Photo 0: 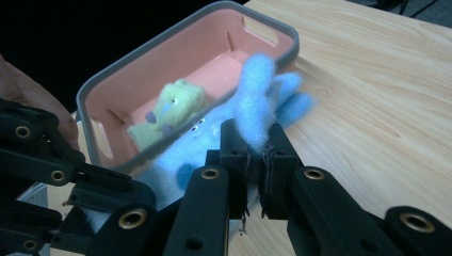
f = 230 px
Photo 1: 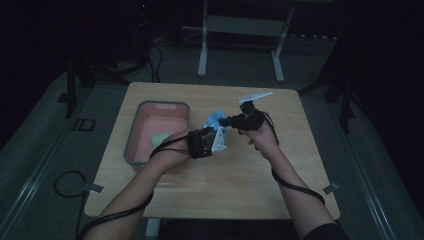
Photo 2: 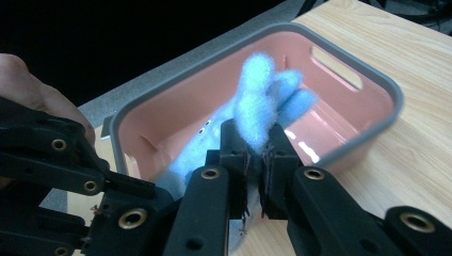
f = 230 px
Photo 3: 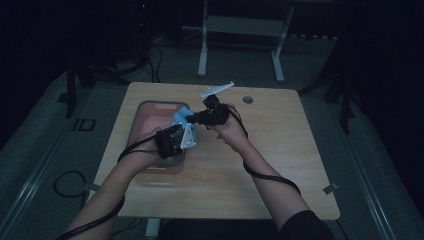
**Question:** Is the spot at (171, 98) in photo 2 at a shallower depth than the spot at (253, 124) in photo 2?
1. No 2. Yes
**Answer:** 1

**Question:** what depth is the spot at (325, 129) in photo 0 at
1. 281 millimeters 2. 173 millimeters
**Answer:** 1

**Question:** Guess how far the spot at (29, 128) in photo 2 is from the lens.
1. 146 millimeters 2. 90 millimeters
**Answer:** 2

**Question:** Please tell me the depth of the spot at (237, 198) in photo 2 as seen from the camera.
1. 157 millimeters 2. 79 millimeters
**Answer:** 2

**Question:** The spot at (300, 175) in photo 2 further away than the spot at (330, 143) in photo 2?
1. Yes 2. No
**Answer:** 2

